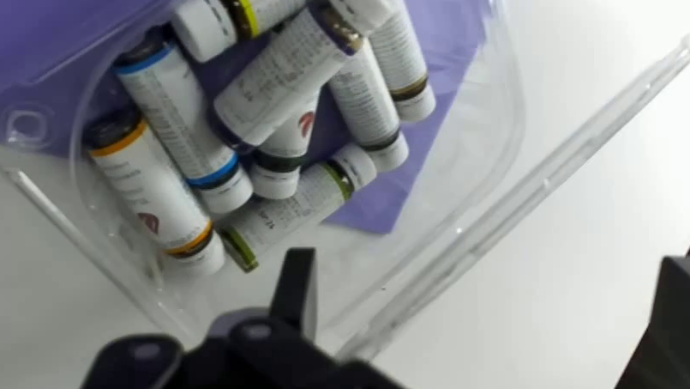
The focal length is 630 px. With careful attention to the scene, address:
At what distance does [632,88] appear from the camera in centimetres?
43.5

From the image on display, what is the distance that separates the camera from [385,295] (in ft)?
1.26

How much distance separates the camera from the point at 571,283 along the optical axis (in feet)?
1.64

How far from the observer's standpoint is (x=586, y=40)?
0.39m

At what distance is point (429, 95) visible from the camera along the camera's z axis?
0.31 meters

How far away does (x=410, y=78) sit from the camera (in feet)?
0.96

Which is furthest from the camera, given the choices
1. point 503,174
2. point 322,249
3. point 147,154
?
point 503,174

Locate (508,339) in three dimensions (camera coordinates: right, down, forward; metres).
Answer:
(0.128, 0.113, 0.483)

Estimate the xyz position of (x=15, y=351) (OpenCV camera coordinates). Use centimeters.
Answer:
(-13.8, 6.6, 27.1)

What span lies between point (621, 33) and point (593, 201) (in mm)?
128

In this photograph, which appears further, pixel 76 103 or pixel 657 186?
pixel 657 186

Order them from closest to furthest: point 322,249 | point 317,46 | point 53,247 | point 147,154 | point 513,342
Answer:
point 317,46, point 147,154, point 53,247, point 322,249, point 513,342

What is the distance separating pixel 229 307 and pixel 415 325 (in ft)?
0.48

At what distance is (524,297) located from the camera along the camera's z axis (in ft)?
1.55

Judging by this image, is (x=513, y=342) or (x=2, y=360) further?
(x=513, y=342)

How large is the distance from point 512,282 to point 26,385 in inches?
12.41

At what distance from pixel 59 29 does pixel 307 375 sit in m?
0.19

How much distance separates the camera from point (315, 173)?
0.30 meters

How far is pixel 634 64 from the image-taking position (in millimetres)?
428

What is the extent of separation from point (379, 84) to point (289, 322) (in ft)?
0.58

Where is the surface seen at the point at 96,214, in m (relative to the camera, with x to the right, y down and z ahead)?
(-0.099, 0.008, 0.254)

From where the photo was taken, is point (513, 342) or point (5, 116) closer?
point (5, 116)

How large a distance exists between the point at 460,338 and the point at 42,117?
0.32m
